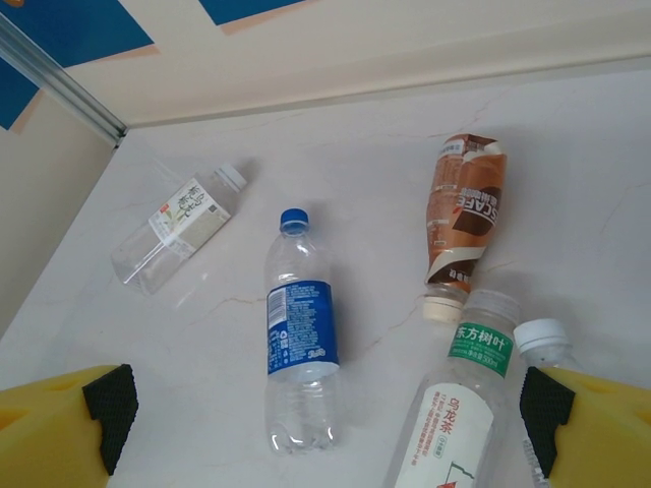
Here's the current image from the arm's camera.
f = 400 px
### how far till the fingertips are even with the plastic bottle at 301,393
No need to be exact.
16 cm along the approach axis.

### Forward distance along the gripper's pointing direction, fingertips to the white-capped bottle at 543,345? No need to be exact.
I'd say 14 cm.

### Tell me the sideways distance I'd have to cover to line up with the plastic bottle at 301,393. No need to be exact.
2 cm to the left or so.

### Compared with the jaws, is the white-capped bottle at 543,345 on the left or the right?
Right for the white-capped bottle at 543,345.

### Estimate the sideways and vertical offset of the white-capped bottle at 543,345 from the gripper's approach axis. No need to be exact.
Shift 14 cm to the right and 10 cm down.

